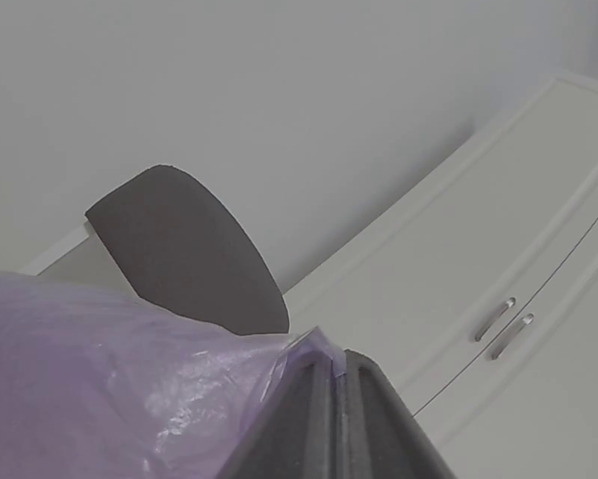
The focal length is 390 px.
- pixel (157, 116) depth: 756 mm
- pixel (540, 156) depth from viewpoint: 808 mm
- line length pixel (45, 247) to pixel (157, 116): 394 mm
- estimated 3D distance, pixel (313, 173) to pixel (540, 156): 589 mm
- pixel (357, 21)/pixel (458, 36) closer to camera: Pixel (357, 21)
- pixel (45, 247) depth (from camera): 802 mm
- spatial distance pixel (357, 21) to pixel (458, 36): 395 mm
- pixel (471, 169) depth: 888 mm
